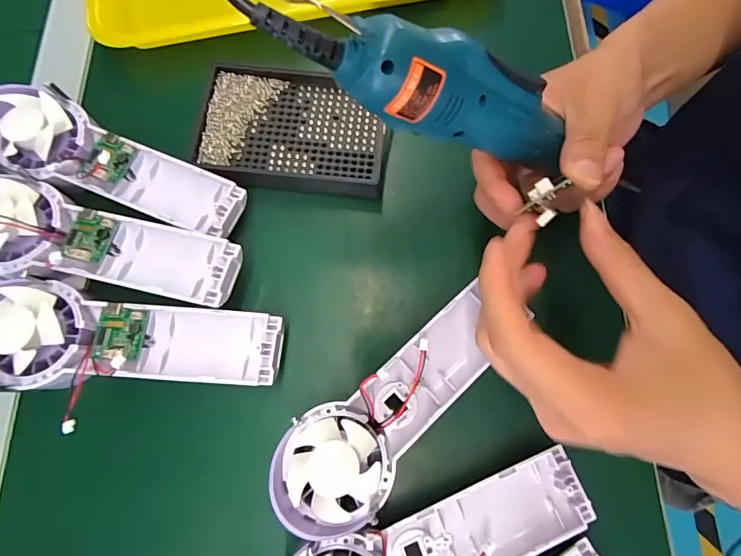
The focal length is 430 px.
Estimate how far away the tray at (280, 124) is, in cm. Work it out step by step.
Edge pixels: (200, 121), (390, 143)
Real size ≈ 14.2 cm
Size in pixels = √((390 − 200)² + (143 − 121)²) = 191 px
Distance from the camera = focal length × real size ÷ size in pixels = 430 × 14.2 ÷ 191 = 32.0 cm
